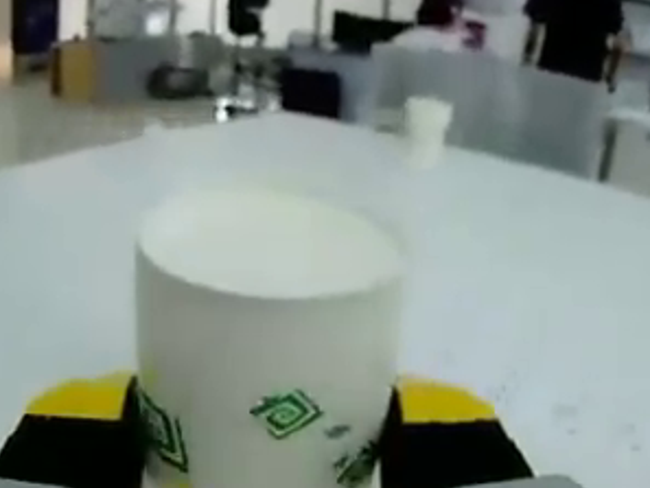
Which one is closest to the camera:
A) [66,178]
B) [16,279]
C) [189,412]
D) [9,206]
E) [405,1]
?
[189,412]

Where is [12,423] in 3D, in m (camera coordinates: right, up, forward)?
(-0.146, -0.095, 0.177)

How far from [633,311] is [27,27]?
6.612 metres

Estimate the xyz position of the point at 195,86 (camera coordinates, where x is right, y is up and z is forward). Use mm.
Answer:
(-1569, 1928, 5303)

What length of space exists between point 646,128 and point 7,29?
6.871 metres

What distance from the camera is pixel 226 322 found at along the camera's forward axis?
2.79 inches

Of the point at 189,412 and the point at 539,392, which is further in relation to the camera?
the point at 539,392

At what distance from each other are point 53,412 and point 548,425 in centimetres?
24.1

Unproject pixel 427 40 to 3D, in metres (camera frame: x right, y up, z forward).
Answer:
(0.502, 0.918, 1.967)

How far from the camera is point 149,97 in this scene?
5.068 meters

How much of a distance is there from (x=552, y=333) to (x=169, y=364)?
0.302m

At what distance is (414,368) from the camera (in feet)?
0.877

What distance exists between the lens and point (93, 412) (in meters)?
0.080

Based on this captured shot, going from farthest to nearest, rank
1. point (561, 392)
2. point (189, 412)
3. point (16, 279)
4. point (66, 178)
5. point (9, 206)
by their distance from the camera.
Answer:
point (66, 178) → point (9, 206) → point (16, 279) → point (561, 392) → point (189, 412)

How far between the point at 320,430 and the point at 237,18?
4706 millimetres

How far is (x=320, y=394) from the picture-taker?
0.078 meters

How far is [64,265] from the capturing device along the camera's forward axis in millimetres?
315

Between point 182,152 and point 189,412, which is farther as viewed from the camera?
point 182,152

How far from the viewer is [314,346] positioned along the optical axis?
74 millimetres

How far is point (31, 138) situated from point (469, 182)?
156.92 inches

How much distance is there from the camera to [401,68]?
1.805m

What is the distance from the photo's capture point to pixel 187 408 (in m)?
0.077

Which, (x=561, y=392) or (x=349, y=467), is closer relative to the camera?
(x=349, y=467)
